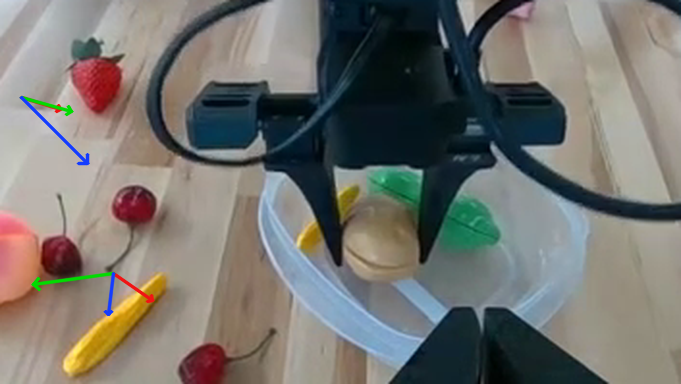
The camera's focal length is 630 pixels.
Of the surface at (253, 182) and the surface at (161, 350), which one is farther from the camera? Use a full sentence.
Between the surface at (161, 350) and the surface at (253, 182), the greater distance from the camera belongs to the surface at (253, 182).
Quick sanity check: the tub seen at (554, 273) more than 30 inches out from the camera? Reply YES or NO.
NO
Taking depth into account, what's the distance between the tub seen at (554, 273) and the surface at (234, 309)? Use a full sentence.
In the real scene, the tub seen at (554, 273) and the surface at (234, 309) are separated by 7.8 inches, point to point.
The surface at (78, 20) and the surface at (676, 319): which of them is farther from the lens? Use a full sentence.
Ranking the surface at (78, 20) and the surface at (676, 319) by depth, the farther comes out as the surface at (78, 20).
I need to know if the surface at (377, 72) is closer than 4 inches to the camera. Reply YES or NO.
NO
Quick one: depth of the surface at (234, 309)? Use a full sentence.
In this image, the depth of the surface at (234, 309) is roughly 14.3 inches.
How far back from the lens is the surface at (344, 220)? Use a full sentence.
The surface at (344, 220) appears at a camera distance of 13.7 inches.
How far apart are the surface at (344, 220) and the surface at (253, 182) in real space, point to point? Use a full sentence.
Measured point to point, the surface at (344, 220) and the surface at (253, 182) are 4.1 inches apart.
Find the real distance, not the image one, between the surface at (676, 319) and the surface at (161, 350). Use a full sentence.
Measured in 3D, the distance from the surface at (676, 319) to the surface at (161, 350) is 12.1 inches.
